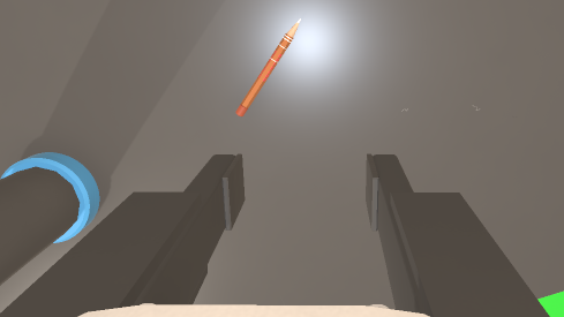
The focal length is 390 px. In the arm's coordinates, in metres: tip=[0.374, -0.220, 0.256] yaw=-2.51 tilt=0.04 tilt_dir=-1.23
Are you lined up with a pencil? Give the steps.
Pencil: pixel (267, 70)
Going straight down, the gripper lands at: (316, 91)
Error right in the picture: about -0.046 m
Error up in the picture: about 0.021 m
Picture right, in the arm's axes = (cos(yaw), sin(yaw)) = (cos(-2.51), sin(-2.51)) = (-0.807, -0.590)
Picture up, in the arm's axes = (-sin(yaw), cos(yaw)) = (0.590, -0.807)
Move = error right * picture right + error up * picture up = -0.046 * (-0.807, -0.590) + 0.021 * (0.590, -0.807) = (0.050, 0.010) m
Target = tip + move = (0.374, -0.220) + (0.050, 0.010) = (0.424, -0.210) m
Length of the move = sqrt(0.050^2 + 0.010^2) = 0.051 m
Lined up (within 0.02 m)? 0.051 >= 0.02, so no
